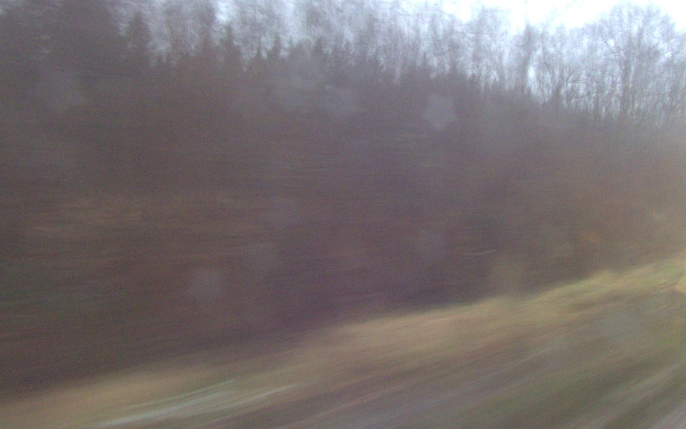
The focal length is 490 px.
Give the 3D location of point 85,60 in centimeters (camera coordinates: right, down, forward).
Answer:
(-362, -210, 709)

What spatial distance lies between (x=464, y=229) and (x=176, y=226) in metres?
5.24

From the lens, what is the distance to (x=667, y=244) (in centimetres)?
1546

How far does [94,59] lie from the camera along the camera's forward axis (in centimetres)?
707

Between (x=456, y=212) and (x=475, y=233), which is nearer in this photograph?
(x=475, y=233)

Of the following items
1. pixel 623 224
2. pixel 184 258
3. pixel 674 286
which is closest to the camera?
pixel 184 258

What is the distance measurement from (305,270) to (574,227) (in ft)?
25.5

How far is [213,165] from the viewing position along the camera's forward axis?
644cm

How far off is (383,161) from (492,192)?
10.7ft

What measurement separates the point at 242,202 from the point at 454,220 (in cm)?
479

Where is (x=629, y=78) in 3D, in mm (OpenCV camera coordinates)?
(21745, -9913, 35797)

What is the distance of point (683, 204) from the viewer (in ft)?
67.4

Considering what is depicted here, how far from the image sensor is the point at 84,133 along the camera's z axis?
875 cm

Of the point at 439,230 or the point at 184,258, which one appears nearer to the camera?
the point at 184,258

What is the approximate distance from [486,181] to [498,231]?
1.62 metres

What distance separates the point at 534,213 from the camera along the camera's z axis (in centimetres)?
1234

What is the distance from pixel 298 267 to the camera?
7.53m

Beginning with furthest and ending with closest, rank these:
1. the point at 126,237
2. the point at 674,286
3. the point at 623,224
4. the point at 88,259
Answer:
the point at 623,224 → the point at 674,286 → the point at 88,259 → the point at 126,237

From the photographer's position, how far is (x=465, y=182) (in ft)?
35.7

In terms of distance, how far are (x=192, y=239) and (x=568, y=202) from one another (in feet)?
32.1

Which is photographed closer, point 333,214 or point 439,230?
point 333,214

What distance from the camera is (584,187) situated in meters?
12.7

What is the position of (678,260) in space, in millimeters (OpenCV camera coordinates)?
(10074, 1330, 14273)
